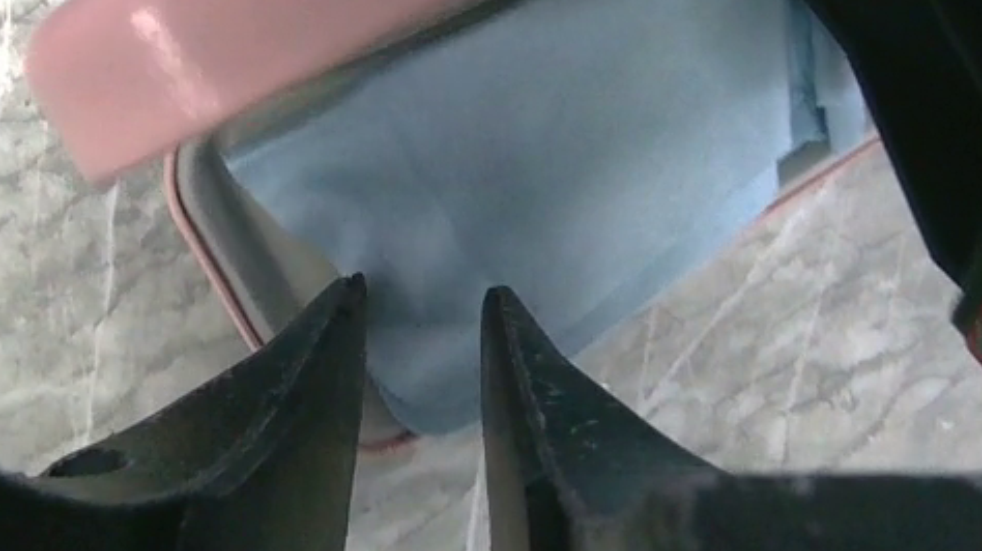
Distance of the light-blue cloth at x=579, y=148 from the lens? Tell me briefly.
Roughly 15.9 cm from the viewpoint.
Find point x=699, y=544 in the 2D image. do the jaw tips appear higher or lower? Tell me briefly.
The jaw tips are higher in the 2D image.
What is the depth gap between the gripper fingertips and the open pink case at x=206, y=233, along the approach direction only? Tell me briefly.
The open pink case at x=206, y=233 is 1.1 cm ahead.
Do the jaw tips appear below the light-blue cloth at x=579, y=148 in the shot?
Yes.
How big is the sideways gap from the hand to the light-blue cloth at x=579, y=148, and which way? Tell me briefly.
2.7 cm right, approximately.
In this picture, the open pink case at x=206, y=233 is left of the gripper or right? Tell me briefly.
Left, I think.
